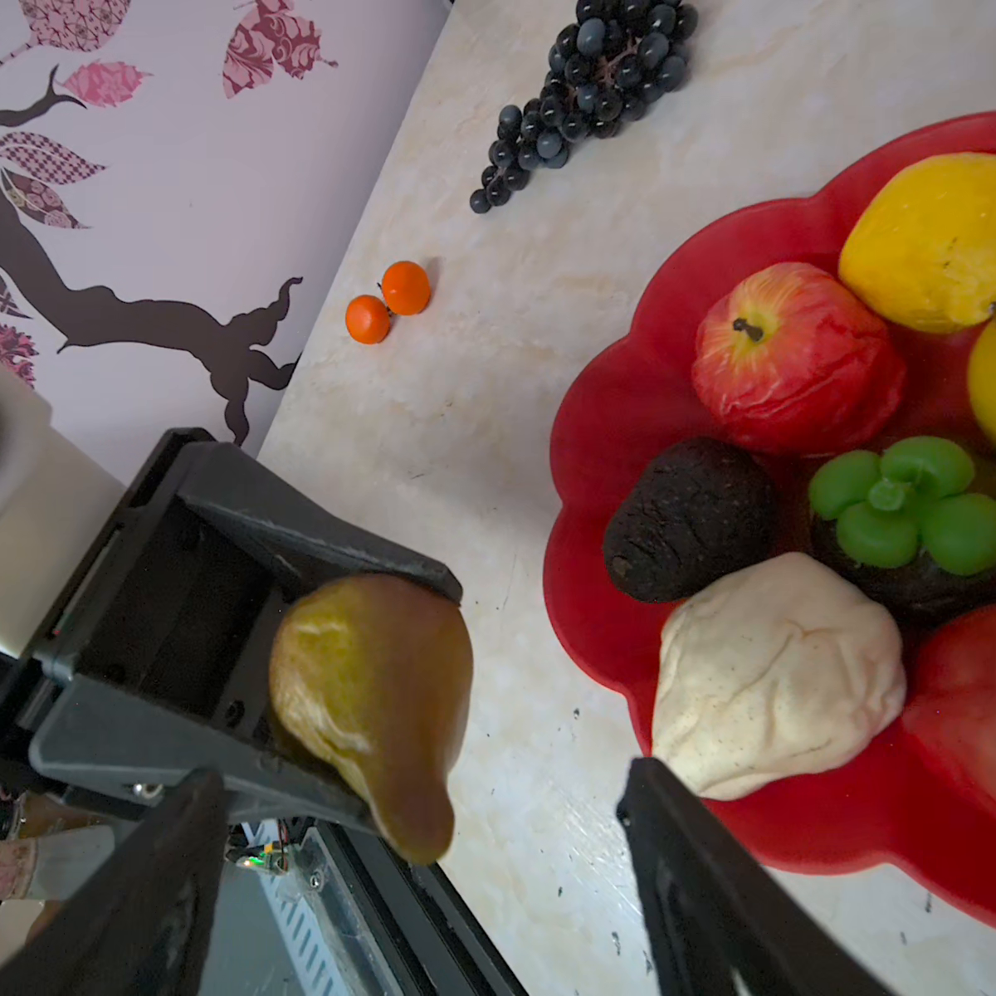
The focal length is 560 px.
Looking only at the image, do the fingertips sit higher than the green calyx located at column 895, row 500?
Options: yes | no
no
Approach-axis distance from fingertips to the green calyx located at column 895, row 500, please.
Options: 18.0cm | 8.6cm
8.6cm
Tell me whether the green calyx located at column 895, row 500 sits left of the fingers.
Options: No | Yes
No
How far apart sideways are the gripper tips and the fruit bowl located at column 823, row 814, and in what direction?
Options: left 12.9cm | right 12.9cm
right 12.9cm
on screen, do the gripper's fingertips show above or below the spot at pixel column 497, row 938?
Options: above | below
above
